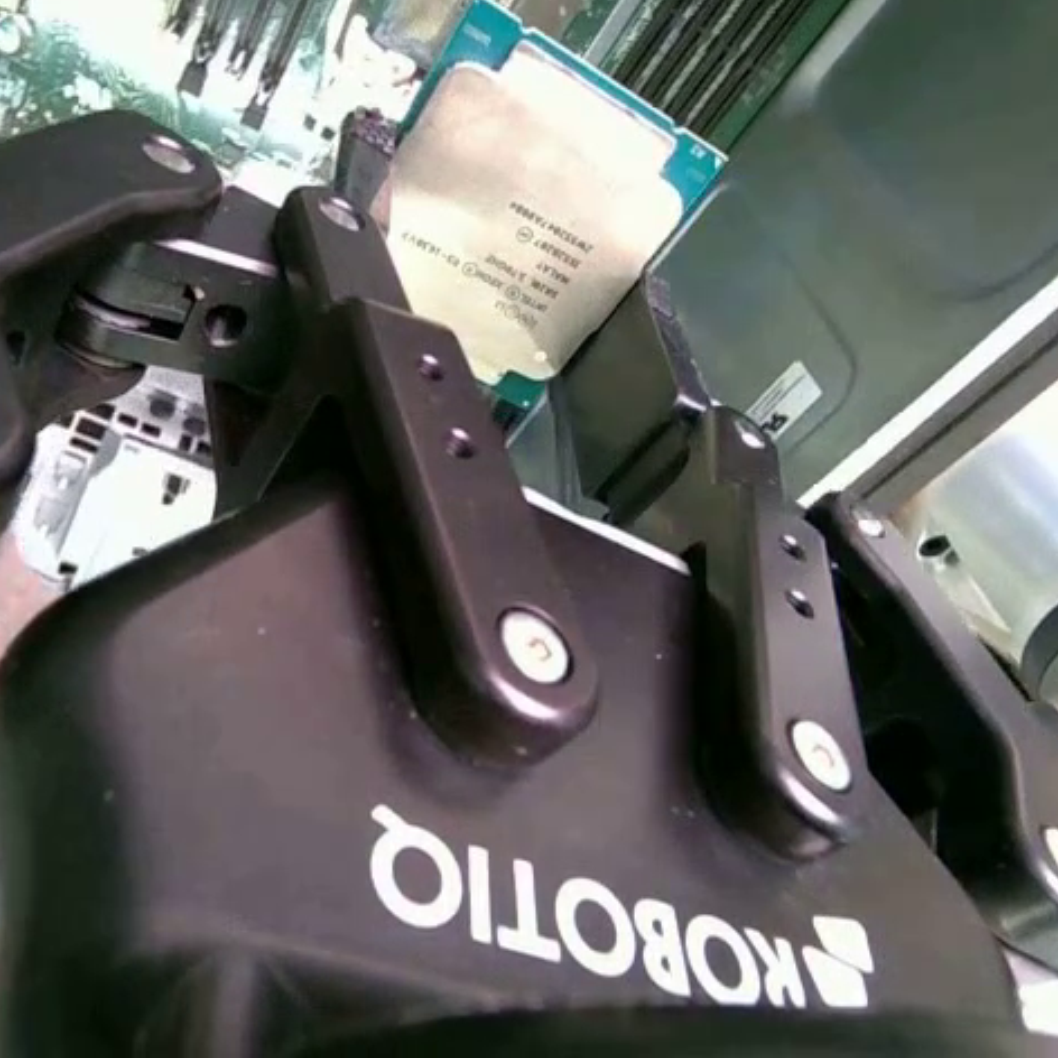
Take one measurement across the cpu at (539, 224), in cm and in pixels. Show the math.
True span ≈ 4.1 cm
Endpoints: (402, 132), (628, 285)
Span in pixels = √((628 - 402)² + (285 - 132)²) = 273 px
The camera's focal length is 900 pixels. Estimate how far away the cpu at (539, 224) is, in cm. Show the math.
Depth = focal length · true span / span in pixels = 900 · 4.1 / 273 = 13.5 cm
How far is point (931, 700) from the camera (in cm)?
9.5
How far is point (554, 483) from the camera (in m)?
0.313
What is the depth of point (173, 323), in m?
0.100
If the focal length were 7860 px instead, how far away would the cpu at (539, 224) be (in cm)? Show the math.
Depth = focal length · true span / span in pixels = 7860 · 4.1 / 273 = 118.0 cm
